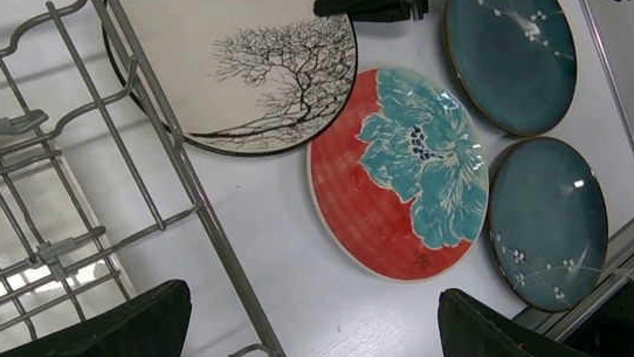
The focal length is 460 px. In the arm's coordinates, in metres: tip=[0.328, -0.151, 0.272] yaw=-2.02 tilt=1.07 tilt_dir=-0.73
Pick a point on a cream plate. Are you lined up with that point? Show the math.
Cream plate: pixel (214, 50)
Going straight down, the gripper lands at: (184, 296)
Error right in the image ≈ 0.014 m
Error up in the image ≈ 0.217 m
Image right, in the arm's axes = (cos(yaw), sin(yaw)) = (cos(-2.02), sin(-2.02)) = (-0.434, -0.901)
Image up, in the arm's axes = (-sin(yaw), cos(yaw)) = (0.901, -0.434)
Move = error right × image right + error up × image up = 0.014 × (-0.434, -0.901) + 0.217 × (0.901, -0.434) = (0.189, -0.107) m
Goal = tip + move = (0.328, -0.151) + (0.189, -0.107) = (0.517, -0.258) m
Distance to move = √(0.189² + (-0.107)²) = 0.217 m
Lined up (within 0.02 m)? 0.217 ≥ 0.02, so no
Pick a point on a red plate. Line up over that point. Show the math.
Red plate: pixel (400, 169)
Going straight down, the gripper lands at: (184, 296)
Error right in the image ≈ 0.207 m
Error up in the image ≈ 0.133 m
Image right, in the arm's axes = (cos(yaw), sin(yaw)) = (cos(-2.02), sin(-2.02)) = (-0.434, -0.901)
Image up, in the arm's axes = (-sin(yaw), cos(yaw)) = (0.901, -0.434)
Move = error right × image right + error up × image up = 0.207 × (-0.434, -0.901) + 0.133 × (0.901, -0.434) = (0.030, -0.244) m
Goal = tip + move = (0.328, -0.151) + (0.030, -0.244) = (0.358, -0.395) m
Distance to move = √(0.030² + (-0.244)²) = 0.246 m
Lined up before moving (within 0.02 m)? 0.246 ≥ 0.02, so no
